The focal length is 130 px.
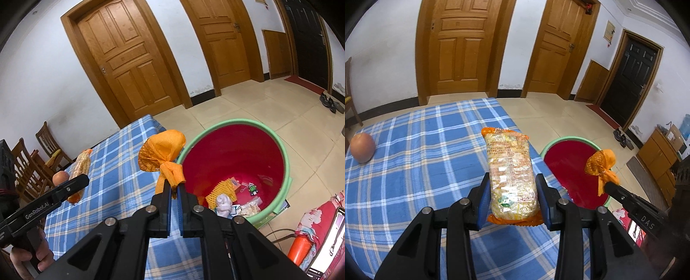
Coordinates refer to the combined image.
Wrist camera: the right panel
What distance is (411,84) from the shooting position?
1.011 meters

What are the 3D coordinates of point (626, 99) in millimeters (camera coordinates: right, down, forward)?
(2234, -883, 1890)

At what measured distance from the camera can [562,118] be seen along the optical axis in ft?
5.412

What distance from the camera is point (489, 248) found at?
0.139 m

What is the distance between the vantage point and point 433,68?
1.192 metres

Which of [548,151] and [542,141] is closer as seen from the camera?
[548,151]

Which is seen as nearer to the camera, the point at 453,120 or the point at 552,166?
the point at 453,120

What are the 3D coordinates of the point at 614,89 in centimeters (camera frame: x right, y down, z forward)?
(209.9, -112.8, 209.5)

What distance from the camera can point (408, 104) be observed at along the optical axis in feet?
3.722

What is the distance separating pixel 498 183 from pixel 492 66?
1.590 m

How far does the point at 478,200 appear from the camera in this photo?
0.258 ft

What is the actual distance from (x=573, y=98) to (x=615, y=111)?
1.045 metres

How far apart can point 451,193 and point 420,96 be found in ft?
5.012

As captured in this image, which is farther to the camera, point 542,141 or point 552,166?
point 542,141

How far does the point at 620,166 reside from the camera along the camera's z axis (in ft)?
3.934

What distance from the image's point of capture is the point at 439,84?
4.496ft

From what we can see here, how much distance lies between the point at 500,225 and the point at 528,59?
1.711 metres
